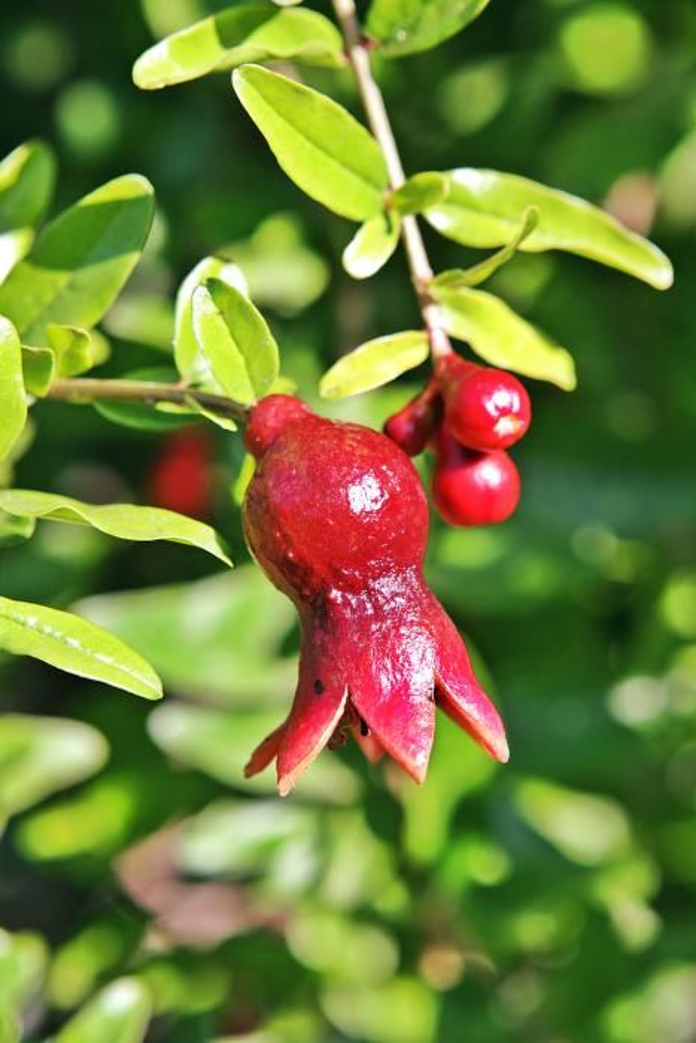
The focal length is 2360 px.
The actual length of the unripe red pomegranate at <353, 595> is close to 2in.
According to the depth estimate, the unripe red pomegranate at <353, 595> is 11in from the camera.
